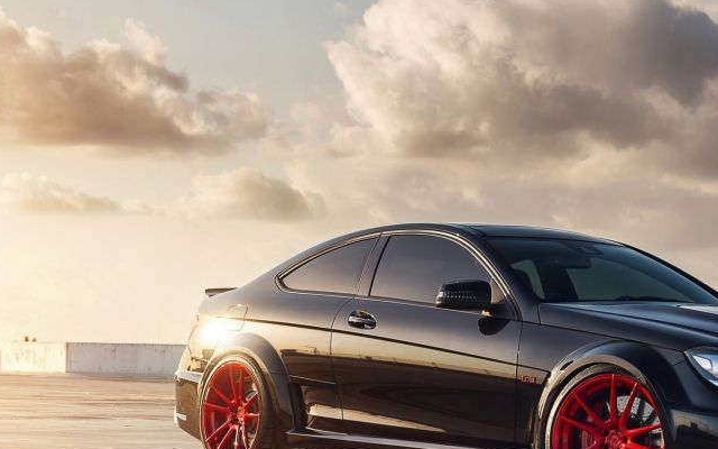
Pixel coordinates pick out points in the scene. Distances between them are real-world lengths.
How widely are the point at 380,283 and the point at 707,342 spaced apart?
7.21ft

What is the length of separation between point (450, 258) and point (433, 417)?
99cm

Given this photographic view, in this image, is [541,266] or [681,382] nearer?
[681,382]

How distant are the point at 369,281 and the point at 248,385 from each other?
1138mm

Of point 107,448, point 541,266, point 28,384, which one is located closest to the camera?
point 541,266

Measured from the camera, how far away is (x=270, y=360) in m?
9.26

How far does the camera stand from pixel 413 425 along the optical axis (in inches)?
330

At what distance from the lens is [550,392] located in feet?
25.3

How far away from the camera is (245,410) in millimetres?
9397

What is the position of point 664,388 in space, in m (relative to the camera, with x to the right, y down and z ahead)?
(1.48, 0.80, 7.32)

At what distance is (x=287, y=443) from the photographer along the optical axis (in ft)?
29.9

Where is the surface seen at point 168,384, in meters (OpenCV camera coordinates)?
(-3.92, 3.30, 31.58)

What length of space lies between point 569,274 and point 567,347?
3.04 feet

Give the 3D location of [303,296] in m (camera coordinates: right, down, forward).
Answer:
(-0.34, 0.44, 9.32)

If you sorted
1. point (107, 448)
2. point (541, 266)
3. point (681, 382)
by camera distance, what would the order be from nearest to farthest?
point (681, 382) < point (541, 266) < point (107, 448)

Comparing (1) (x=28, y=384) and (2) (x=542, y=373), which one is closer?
(2) (x=542, y=373)

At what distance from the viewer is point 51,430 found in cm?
1354

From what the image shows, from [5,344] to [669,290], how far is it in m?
41.2

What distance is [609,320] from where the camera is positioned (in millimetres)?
7764

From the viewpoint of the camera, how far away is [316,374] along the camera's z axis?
8992 mm

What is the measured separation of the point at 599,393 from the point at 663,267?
1950 millimetres

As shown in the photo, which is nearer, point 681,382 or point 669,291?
point 681,382

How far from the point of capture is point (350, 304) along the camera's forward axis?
894 centimetres
